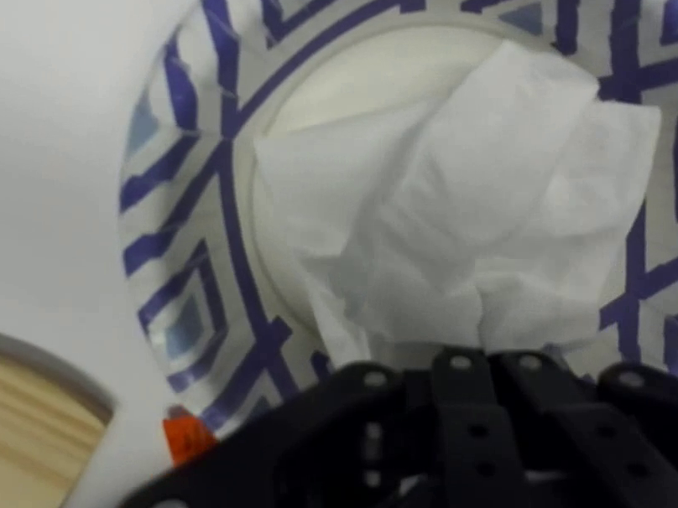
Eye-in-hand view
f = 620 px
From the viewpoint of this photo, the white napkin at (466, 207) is 5.6 in away.
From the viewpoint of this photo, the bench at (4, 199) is 6.6 in away.
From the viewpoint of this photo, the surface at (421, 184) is 5.7 in away.
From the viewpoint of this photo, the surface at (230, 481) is 3.6 in away.
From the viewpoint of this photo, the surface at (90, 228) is 6.7 in away.
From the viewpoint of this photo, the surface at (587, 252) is 5.7 in away.
